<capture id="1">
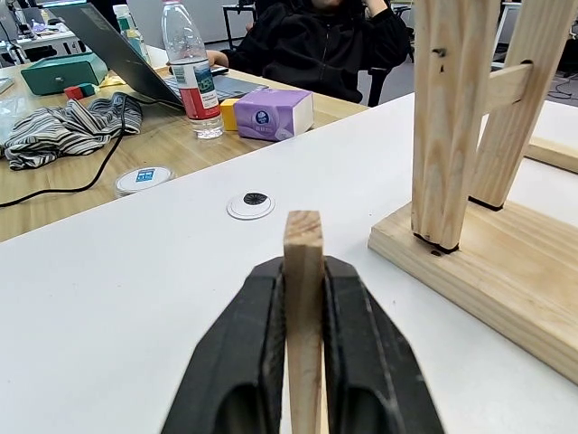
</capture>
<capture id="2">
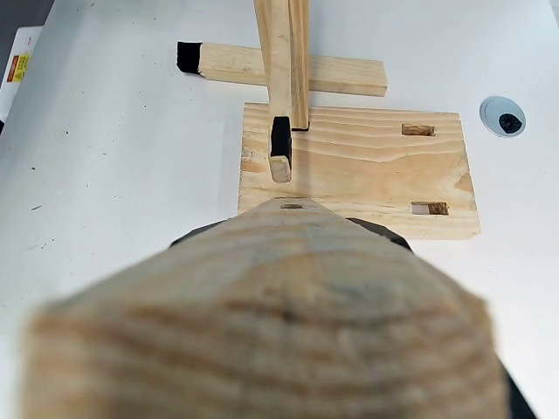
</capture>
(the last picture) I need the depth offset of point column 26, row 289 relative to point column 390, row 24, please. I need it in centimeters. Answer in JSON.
{"answer_cm": -10.3}

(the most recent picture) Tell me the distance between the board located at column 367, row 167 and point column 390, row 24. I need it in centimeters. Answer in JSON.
{"answer_cm": 23.5}

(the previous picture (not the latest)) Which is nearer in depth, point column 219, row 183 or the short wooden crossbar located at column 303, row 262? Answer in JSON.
{"answer": "short wooden crossbar located at column 303, row 262"}

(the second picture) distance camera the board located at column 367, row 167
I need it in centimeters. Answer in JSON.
{"answer_cm": 24.7}

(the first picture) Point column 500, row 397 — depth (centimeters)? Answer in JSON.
{"answer_cm": 17.7}

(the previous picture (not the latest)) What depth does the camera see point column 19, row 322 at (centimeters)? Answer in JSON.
{"answer_cm": 23.2}

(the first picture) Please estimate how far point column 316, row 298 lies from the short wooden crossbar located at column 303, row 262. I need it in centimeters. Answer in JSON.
{"answer_cm": 1.4}

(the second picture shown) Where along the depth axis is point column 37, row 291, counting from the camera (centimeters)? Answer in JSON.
{"answer_cm": 24.3}

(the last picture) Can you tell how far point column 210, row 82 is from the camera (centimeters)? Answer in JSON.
{"answer_cm": 31.1}

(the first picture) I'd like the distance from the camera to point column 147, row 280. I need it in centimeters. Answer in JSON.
{"answer_cm": 26.1}

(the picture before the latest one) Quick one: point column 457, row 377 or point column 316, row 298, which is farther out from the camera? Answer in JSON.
{"answer": "point column 457, row 377"}

